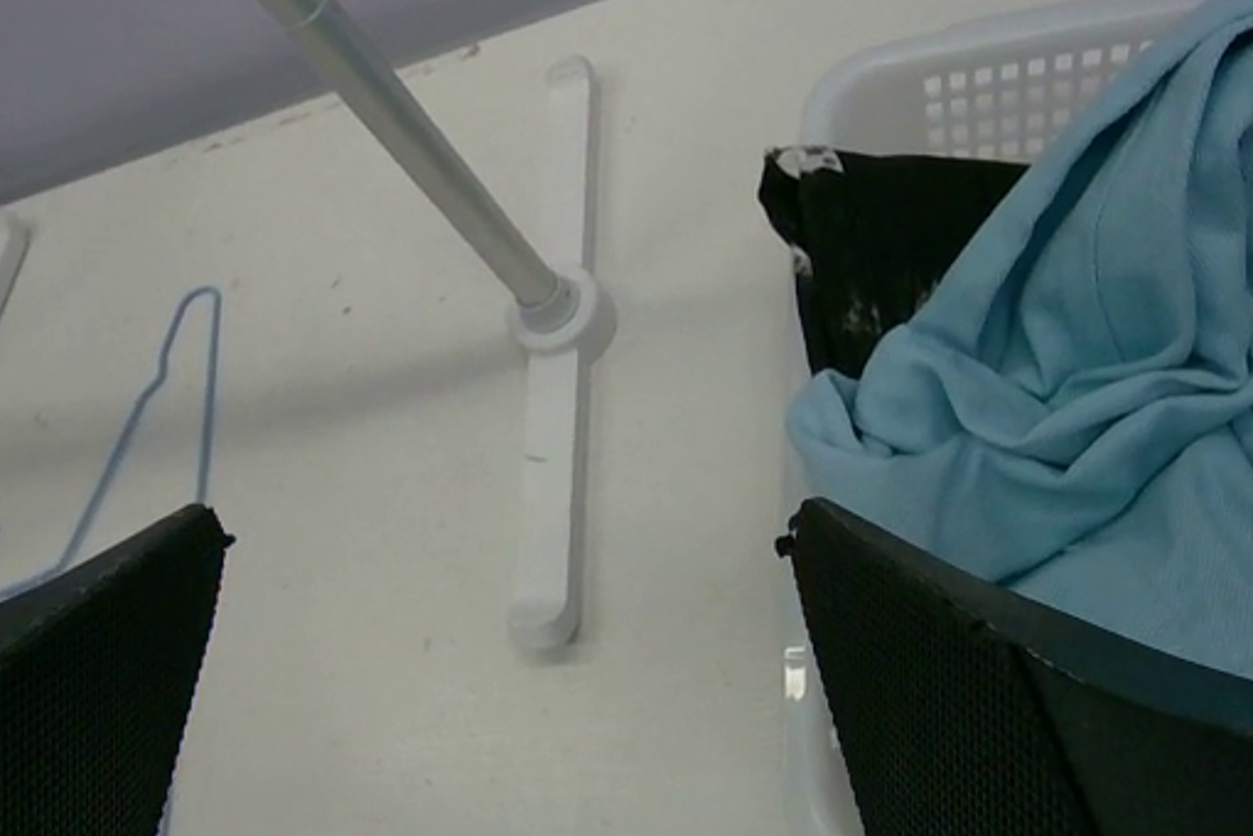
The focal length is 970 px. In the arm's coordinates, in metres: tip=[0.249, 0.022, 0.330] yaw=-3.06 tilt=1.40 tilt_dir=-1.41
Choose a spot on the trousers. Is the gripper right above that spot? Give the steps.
Trousers: pixel (1089, 414)
Spot straight below the gripper: (790, 725)
Error right in the image ≈ 0.108 m
Error up in the image ≈ 0.070 m
Image right, in the arm's axes = (cos(yaw), sin(yaw)) = (cos(-3.06), sin(-3.06)) = (-0.997, -0.082)
Image up, in the arm's axes = (-sin(yaw), cos(yaw)) = (0.082, -0.997)
Move = error right × image right + error up × image up = 0.108 × (-0.997, -0.082) + 0.070 × (0.082, -0.997) = (-0.102, -0.079) m
Target = tip + move = (0.249, 0.022) + (-0.102, -0.079) = (0.147, -0.057) m
Length of the move = √((-0.102)² + (-0.079)²) = 0.129 m
Lined up (within 0.02 m)? 0.129 ≥ 0.02, so no
